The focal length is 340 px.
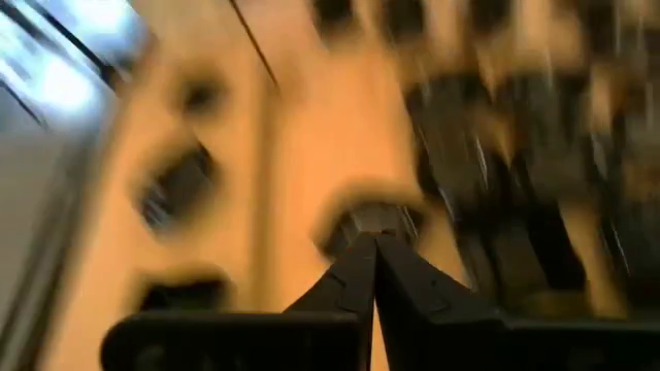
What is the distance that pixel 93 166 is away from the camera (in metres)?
0.41

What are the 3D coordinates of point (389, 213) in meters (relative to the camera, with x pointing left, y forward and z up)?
(-0.056, 0.334, -0.025)

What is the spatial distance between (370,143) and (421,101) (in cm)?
7.8

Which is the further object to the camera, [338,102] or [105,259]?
[338,102]

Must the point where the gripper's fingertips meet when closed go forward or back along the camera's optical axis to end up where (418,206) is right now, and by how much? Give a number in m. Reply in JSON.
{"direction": "forward", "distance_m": 0.221}

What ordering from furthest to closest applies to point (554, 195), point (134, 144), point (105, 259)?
point (134, 144)
point (105, 259)
point (554, 195)

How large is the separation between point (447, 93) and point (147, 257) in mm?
366

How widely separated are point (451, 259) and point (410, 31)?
30.3cm

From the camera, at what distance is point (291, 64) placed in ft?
1.50

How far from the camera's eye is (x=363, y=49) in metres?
0.44

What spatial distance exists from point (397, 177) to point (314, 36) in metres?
0.26

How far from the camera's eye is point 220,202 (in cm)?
35.2

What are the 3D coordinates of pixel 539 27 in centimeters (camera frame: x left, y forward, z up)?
(-24.8, 39.6, 19.4)

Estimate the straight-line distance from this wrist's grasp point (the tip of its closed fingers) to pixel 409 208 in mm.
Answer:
231

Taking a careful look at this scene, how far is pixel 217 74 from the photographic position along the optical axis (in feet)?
1.41

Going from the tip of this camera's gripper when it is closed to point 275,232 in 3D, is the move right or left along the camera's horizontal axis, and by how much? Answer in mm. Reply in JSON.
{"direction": "left", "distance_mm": 70}

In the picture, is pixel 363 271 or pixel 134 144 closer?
pixel 363 271

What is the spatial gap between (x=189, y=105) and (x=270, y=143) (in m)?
0.12

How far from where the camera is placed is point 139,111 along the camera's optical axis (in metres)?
0.43

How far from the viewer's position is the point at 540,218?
0.956 feet

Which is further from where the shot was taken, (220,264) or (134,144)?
(134,144)

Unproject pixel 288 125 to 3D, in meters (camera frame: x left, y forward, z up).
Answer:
(0.055, 0.411, 0.078)

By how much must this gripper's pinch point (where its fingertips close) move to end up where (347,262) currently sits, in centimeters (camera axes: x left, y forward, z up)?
(0.7, -2.9, 0.1)

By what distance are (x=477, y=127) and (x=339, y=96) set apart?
16.6 centimetres

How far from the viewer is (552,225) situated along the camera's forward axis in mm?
286

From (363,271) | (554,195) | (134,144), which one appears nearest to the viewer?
(363,271)

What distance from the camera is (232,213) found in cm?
34.5
